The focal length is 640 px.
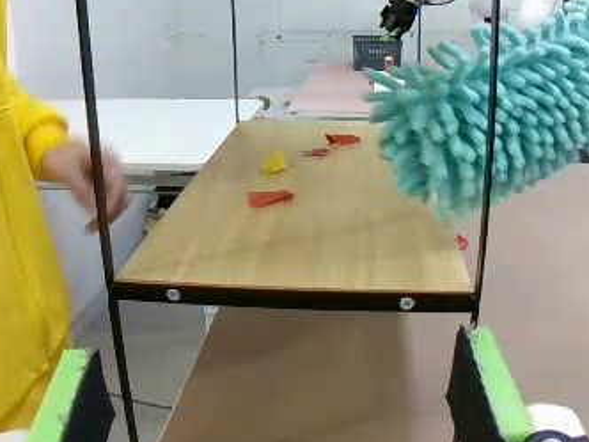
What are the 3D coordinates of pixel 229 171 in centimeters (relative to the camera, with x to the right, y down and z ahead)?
(-5.4, -4.2, 53.9)

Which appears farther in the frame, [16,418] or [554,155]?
[16,418]

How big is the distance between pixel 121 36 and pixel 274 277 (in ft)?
8.682

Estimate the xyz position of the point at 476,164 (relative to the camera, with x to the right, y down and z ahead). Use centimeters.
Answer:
(10.8, -3.2, 37.1)

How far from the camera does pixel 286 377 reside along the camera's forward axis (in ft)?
1.763

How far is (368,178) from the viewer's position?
0.515 m

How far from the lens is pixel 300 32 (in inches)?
137.96

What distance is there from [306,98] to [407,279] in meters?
1.718

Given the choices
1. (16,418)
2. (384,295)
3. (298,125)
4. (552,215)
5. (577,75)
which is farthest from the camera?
(552,215)

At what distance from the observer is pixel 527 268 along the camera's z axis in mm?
714

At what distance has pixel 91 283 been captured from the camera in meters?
2.209

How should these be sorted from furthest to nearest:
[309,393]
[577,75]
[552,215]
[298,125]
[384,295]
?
[552,215] > [298,125] > [309,393] > [577,75] > [384,295]

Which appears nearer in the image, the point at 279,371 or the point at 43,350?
the point at 279,371

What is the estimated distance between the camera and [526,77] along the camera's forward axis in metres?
0.376

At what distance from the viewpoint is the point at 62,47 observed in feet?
7.121

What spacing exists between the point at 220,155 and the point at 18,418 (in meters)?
0.325

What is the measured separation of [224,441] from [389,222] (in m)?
0.201

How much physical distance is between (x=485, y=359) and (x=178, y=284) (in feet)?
0.795

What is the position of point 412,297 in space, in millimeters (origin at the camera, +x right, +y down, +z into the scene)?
(63, 41, 340)

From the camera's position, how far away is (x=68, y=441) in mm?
111

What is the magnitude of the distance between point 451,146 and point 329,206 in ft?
0.398

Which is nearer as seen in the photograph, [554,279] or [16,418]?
[16,418]

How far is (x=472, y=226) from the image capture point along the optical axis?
0.828 meters
